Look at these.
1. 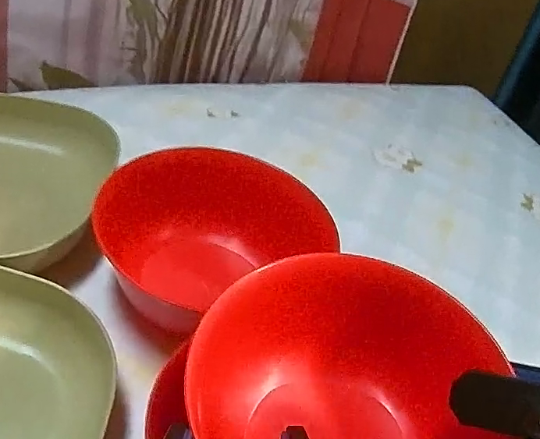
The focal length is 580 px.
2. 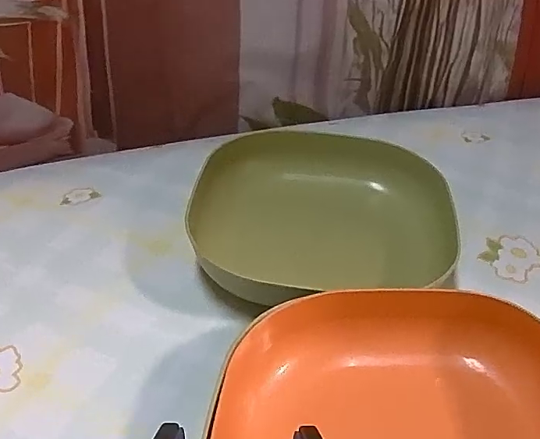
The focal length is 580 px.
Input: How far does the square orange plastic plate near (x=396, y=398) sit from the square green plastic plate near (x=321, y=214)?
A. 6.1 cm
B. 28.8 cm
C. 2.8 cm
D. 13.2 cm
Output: D
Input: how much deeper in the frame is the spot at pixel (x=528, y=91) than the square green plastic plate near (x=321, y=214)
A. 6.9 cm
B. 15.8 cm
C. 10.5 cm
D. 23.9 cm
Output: D
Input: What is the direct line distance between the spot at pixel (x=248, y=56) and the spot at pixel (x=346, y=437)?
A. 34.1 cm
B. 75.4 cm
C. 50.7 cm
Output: A
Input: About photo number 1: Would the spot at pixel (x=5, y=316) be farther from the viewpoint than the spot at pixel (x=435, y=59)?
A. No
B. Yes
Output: A
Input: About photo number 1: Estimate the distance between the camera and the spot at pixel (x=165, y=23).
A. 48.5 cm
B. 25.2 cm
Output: A
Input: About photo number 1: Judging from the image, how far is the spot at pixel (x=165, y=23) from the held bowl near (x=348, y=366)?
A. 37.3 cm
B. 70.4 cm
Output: A
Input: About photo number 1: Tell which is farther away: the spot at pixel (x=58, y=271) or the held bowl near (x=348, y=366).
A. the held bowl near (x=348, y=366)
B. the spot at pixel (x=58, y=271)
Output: B
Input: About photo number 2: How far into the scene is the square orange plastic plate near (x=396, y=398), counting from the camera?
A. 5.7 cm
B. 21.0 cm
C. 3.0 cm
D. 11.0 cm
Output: B
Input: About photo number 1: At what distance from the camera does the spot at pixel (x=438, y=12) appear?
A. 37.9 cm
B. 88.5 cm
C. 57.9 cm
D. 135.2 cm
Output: C
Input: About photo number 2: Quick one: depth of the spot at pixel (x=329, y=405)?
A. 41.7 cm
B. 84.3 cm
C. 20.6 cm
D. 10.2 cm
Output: C
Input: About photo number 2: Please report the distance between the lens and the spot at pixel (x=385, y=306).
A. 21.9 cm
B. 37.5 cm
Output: A
